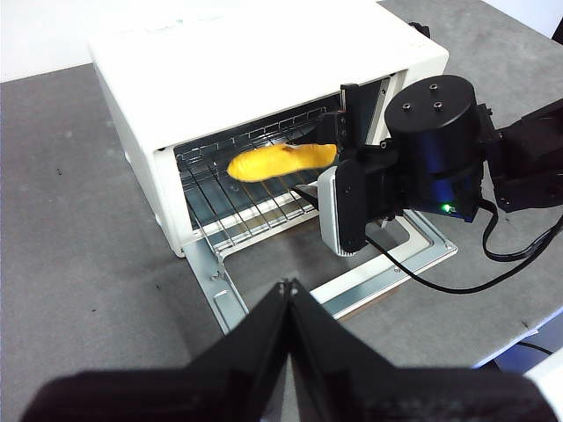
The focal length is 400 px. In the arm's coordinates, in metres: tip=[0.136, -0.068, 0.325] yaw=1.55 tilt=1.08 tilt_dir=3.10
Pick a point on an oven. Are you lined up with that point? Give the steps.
Oven: pixel (263, 53)
Going straight down, the gripper lands: below the picture
Gap right in the picture ≈ -0.021 m
Gap up in the picture ≈ 0.352 m
Picture right, in the arm's axes = (cos(yaw), sin(yaw)) = (cos(1.55), sin(1.55)) = (0.021, 1.000)
Picture up, in the arm's axes = (-sin(yaw), cos(yaw)) = (-1.000, 0.021)
Move = gap right × picture right + gap up × picture up = -0.021 × (0.021, 1.000) + 0.352 × (-1.000, 0.021) = (-0.352, -0.014) m
Target = tip + move = (0.136, -0.068) + (-0.352, -0.014) = (-0.216, -0.082) m
Distance to move = √((-0.352)² + (-0.014)²) = 0.352 m
Lined up (within 0.02 m)? 0.352 ≥ 0.02, so no
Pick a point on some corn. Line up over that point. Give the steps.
Corn: pixel (281, 162)
Going straight down, the gripper lands: below the picture
Gap right in the picture ≈ 0.000 m
Gap up in the picture ≈ 0.284 m
Picture right, in the arm's axes = (cos(yaw), sin(yaw)) = (cos(1.55), sin(1.55)) = (0.021, 1.000)
Picture up, in the arm's axes = (-sin(yaw), cos(yaw)) = (-1.000, 0.021)
Move = gap right × picture right + gap up × picture up = 0.000 × (0.021, 1.000) + 0.284 × (-1.000, 0.021) = (-0.284, 0.006) m
Target = tip + move = (0.136, -0.068) + (-0.284, 0.006) = (-0.148, -0.062) m
Distance to move = √((-0.284)² + 0.006²) = 0.284 m
Already lined up (within 0.02 m)? 0.284 ≥ 0.02, so no
